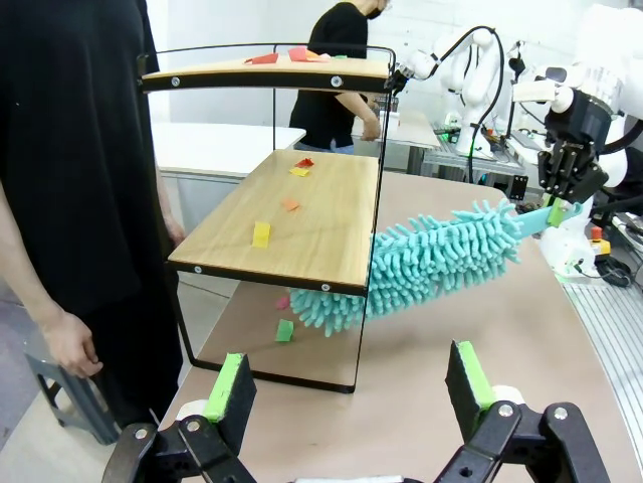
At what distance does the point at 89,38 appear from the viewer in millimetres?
400

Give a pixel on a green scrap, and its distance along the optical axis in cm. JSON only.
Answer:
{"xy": [286, 328], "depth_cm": 48.7}

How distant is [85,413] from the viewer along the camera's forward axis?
0.93 meters

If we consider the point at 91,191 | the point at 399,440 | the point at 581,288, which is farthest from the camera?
the point at 581,288

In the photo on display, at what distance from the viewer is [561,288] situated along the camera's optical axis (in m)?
0.60

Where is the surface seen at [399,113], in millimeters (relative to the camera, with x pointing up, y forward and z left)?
(863, 2212, -488)

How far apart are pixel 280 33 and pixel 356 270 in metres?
3.43

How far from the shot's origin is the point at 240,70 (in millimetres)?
243

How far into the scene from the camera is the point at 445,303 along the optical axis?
1.836ft

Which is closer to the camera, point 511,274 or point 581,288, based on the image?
point 511,274

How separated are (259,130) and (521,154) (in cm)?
144.3

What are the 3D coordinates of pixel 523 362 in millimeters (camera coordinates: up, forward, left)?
(-164, 446, -285)

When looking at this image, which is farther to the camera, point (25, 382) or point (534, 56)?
point (534, 56)

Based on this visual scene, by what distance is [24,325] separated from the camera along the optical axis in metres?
1.46

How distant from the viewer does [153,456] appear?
8.4 centimetres

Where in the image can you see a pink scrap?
(283, 300)

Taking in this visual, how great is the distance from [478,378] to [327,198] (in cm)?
39.6

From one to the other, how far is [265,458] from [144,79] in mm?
371

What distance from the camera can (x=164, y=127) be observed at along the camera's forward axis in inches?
60.04
